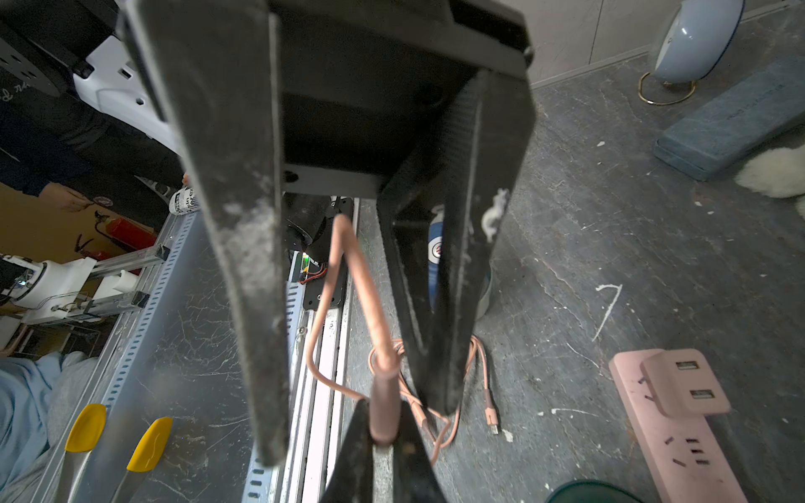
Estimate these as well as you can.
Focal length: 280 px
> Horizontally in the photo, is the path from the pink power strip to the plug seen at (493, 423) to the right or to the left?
left
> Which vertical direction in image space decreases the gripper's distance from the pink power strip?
down
